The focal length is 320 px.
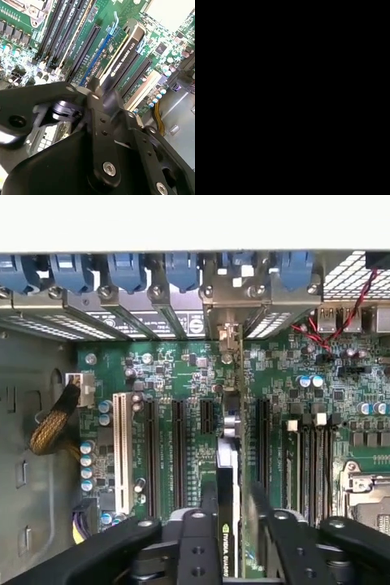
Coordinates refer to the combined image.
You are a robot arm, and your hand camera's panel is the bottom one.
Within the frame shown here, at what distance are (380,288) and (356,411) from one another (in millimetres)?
96

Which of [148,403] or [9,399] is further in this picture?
[148,403]

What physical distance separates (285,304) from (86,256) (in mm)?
77

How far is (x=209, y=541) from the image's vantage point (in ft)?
0.31

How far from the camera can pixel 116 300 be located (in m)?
0.13

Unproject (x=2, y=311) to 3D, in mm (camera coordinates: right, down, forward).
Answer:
(-79, -32, 135)

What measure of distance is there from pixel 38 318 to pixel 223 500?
126 mm

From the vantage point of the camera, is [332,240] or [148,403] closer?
[332,240]

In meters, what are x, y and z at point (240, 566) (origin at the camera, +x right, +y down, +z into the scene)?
(0.025, 0.096, 0.171)

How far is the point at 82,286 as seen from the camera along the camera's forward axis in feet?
0.40

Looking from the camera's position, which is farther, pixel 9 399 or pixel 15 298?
pixel 9 399

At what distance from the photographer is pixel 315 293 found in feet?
0.41

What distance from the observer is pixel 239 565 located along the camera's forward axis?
0.560 feet

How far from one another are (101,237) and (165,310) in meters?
0.06

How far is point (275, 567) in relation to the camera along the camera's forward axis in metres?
0.09

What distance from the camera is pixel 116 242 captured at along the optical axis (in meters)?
0.09

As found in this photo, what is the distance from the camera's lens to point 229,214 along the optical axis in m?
0.09
